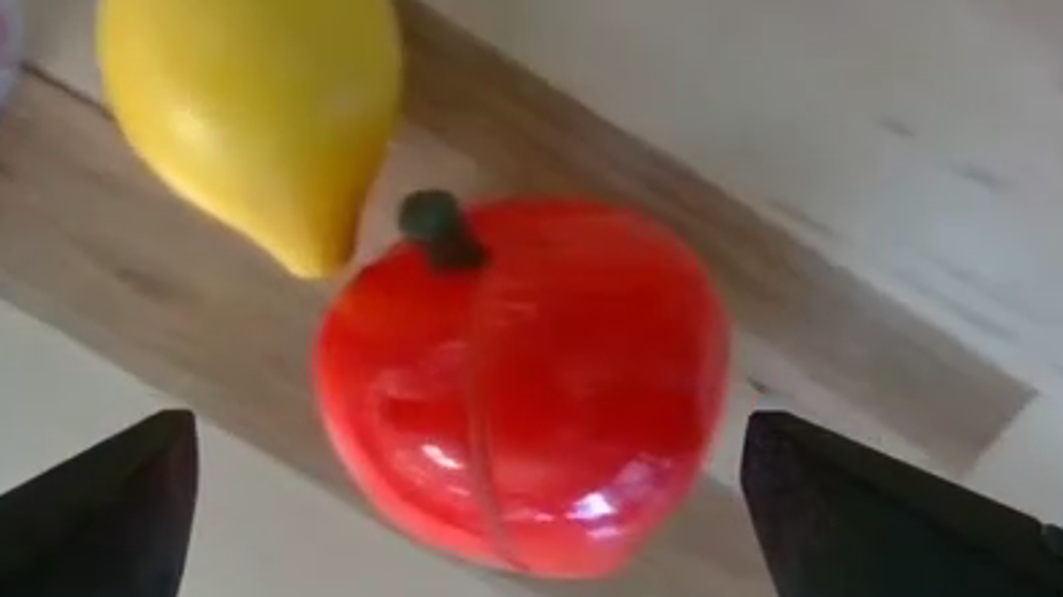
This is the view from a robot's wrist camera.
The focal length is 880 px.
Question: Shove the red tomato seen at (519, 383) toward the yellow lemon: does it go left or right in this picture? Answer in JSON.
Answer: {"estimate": "left"}

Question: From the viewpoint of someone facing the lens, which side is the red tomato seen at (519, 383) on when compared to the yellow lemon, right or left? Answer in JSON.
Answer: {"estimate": "left"}

